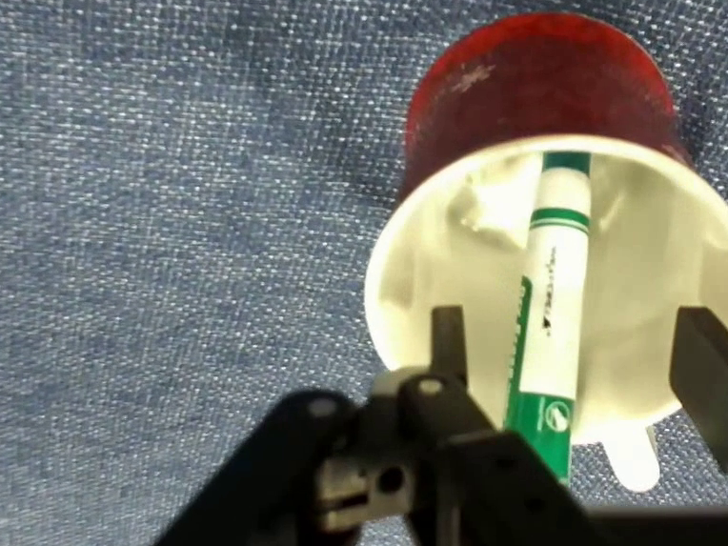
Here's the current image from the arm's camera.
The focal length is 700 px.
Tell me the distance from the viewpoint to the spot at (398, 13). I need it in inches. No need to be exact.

8 in

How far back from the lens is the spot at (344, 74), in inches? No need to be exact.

9 in

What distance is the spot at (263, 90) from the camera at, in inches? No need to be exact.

9 in

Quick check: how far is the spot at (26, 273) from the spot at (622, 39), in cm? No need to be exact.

24 cm

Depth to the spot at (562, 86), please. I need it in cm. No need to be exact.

16 cm

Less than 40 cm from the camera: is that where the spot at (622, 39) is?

Yes

